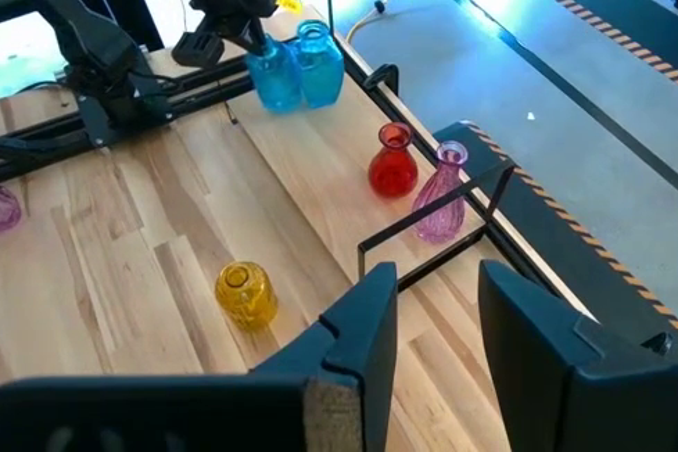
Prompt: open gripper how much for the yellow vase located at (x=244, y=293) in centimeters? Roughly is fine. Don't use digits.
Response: six centimetres

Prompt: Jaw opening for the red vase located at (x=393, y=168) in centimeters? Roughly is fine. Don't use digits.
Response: five centimetres

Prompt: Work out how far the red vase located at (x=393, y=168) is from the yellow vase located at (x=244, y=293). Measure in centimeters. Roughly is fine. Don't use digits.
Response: twenty-three centimetres

